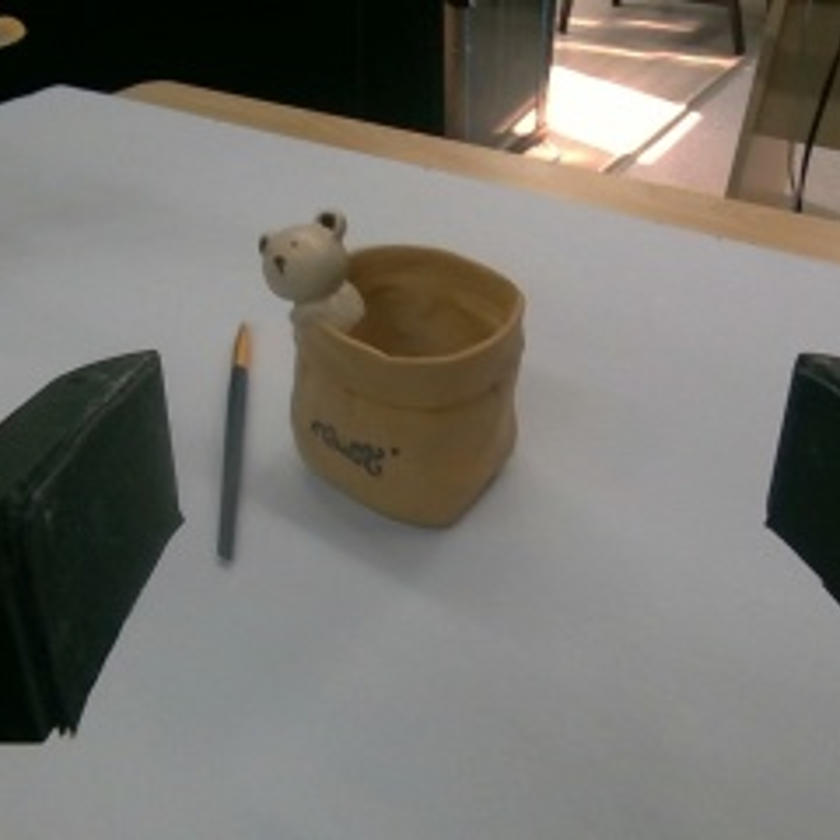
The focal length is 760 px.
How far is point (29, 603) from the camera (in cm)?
6.9
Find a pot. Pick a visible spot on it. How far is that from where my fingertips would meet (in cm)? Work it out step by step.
Where the fingertips would meet: at (492, 463), depth ≈ 11.2 cm
Pot: at (400, 407), depth ≈ 24.2 cm
Ahead = object depth − fingertip depth = 24.2 − 11.2 = 13.0 cm
Right of the fingertips ≈ -1.9 cm
Down from the fingertips ≈ -1.0 cm
Distance = √(ahead² + right² + down²) = √(13.0² + (-1.9)² + (-1.0)²) = 13.2 cm
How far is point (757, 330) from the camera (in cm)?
37.1
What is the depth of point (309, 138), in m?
0.625
